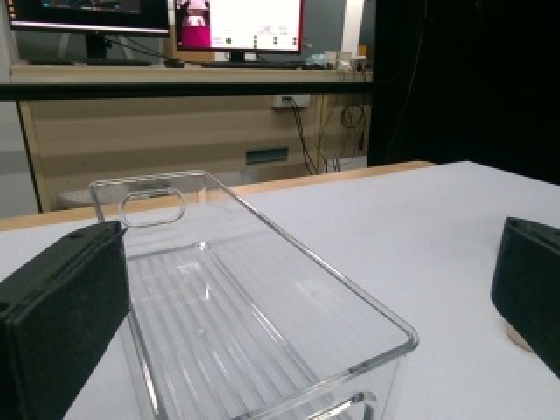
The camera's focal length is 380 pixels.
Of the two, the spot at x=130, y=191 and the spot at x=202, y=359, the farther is the spot at x=130, y=191.
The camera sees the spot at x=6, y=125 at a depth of 115.6cm.
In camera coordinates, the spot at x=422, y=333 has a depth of 26.1cm.
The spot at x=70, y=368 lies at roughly 6.5cm from the camera.
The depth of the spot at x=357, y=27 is 368.6cm.
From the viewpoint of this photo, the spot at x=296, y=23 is 183.6cm away.
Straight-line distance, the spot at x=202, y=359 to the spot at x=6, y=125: 128.7cm.
